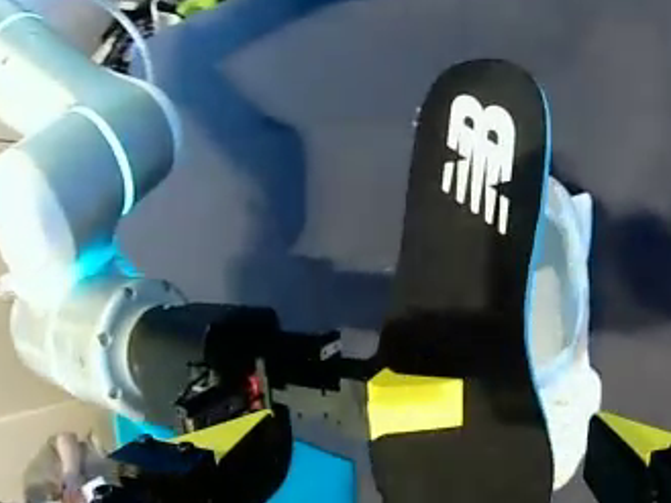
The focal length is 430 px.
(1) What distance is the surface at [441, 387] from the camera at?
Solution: 16.9 cm
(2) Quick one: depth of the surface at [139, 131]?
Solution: 28.1 cm
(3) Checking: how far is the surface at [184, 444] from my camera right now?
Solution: 8.4 cm
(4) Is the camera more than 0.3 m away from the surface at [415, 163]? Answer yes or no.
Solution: No
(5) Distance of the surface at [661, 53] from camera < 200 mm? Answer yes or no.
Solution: No
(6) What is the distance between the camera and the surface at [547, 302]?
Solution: 28.4 cm
